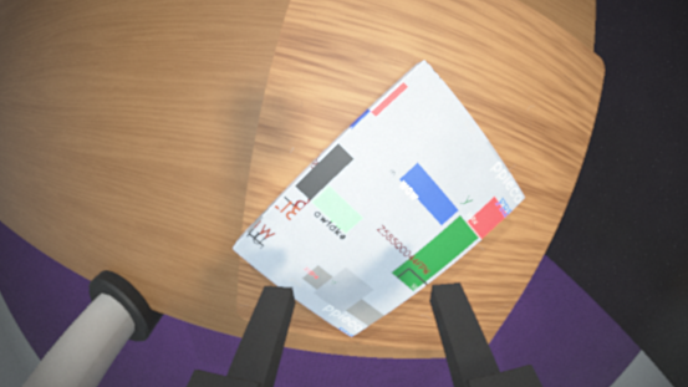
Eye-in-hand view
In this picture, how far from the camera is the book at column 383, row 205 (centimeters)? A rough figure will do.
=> 17 centimeters or so.
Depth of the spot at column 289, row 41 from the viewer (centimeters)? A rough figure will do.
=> Somewhere near 15 centimeters.
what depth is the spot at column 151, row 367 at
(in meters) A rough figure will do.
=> About 1.42 meters from the camera.
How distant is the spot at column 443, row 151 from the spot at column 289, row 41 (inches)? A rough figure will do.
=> Around 5 inches, point to point.
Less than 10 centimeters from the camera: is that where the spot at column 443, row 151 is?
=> no
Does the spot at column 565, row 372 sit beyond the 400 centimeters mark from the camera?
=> no
